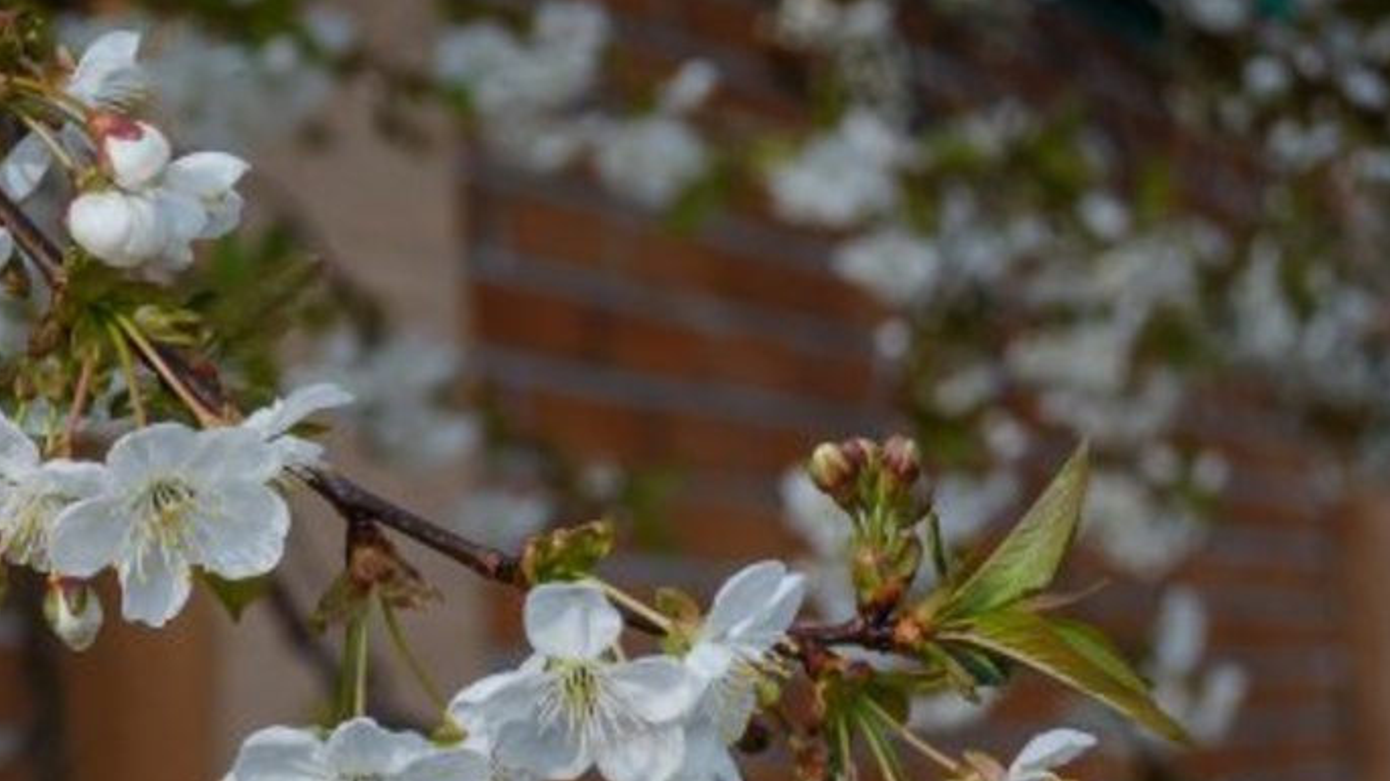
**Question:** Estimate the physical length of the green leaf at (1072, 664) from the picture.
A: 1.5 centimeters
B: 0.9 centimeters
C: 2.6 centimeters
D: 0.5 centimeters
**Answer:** C

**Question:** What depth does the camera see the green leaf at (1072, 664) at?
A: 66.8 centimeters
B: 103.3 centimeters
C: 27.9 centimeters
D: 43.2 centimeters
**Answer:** D

